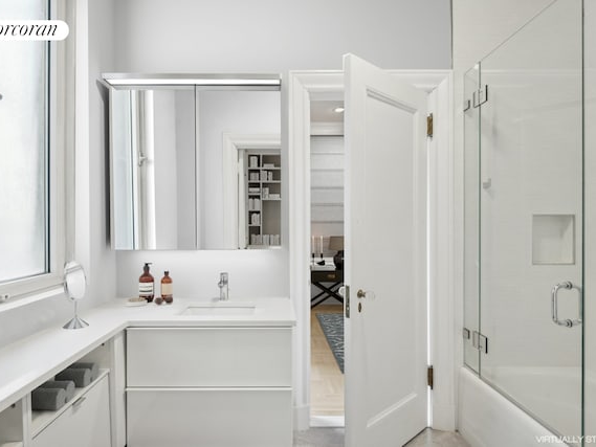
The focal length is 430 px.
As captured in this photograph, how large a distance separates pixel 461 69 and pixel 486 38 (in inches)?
9.2

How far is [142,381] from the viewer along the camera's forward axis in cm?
196

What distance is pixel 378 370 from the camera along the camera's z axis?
2.07 meters

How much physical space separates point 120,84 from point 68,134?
42 centimetres

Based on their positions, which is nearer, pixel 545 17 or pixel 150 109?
pixel 545 17

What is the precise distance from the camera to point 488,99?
219cm

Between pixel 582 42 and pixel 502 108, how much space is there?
464mm

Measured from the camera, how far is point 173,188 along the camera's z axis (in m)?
2.40

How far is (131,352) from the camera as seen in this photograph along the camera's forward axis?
1960 millimetres

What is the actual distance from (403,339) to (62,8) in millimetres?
2407

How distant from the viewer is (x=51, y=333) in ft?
5.77

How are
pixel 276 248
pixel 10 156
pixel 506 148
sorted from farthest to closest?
1. pixel 276 248
2. pixel 506 148
3. pixel 10 156

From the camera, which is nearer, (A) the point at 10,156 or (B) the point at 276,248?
(A) the point at 10,156

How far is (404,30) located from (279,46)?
73 cm

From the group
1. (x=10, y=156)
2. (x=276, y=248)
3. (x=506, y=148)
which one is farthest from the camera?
(x=276, y=248)

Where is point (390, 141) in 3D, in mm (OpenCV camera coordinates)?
(457, -405, 2146)

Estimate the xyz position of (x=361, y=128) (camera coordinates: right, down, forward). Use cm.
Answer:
(29, -43, 194)

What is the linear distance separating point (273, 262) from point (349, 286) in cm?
74

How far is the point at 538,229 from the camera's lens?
1.95 metres

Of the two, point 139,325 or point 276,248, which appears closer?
point 139,325

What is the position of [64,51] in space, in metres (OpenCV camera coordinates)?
(-1.17, -0.86, 2.14)

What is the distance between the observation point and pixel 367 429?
1.98m

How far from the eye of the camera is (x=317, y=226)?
597cm
